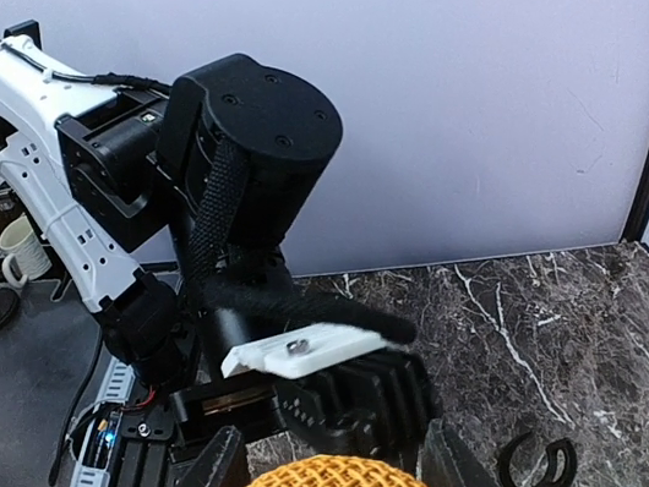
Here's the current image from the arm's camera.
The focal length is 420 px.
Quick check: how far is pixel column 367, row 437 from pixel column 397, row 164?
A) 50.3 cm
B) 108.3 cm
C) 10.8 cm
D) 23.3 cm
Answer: A
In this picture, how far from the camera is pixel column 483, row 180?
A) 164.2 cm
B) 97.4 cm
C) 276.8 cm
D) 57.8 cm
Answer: D
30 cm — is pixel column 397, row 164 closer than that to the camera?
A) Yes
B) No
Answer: B
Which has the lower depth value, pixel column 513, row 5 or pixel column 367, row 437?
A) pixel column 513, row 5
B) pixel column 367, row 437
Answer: B
